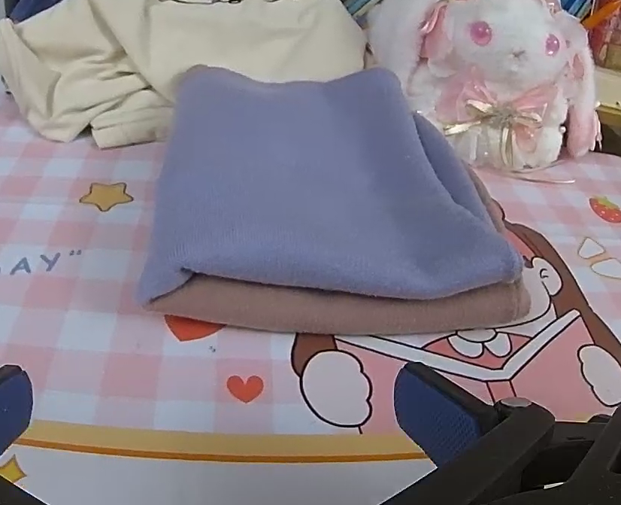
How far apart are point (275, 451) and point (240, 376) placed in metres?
0.04

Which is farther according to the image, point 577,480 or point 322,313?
point 322,313

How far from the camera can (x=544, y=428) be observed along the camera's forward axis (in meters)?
0.09

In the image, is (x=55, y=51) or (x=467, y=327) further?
(x=55, y=51)

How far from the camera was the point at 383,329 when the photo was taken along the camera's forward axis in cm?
27.8

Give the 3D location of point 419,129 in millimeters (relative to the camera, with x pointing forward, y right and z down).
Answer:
(361, 74, -80)

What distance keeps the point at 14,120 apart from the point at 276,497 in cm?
37.9

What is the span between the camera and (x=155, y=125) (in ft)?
1.33

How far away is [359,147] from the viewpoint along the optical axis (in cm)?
34.0

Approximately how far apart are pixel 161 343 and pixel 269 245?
0.231 ft

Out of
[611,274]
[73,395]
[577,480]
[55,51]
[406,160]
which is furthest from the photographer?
[55,51]

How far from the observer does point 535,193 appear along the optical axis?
43.4cm

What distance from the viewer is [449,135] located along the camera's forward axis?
0.43 m

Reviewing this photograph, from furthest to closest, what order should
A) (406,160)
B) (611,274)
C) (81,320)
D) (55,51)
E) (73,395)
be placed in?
(55,51)
(611,274)
(406,160)
(81,320)
(73,395)

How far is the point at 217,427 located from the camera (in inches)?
8.97

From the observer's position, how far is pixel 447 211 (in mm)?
283

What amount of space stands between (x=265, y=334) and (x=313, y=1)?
1.045 ft

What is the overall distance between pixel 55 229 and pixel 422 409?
0.861ft

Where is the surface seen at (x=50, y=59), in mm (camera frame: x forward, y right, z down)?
(407, -210, -160)

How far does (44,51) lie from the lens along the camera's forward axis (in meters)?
0.41

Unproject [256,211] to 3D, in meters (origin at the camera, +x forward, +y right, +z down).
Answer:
(0.273, -0.026, -0.020)

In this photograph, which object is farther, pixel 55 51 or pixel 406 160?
pixel 55 51

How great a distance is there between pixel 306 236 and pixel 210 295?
2.07 inches
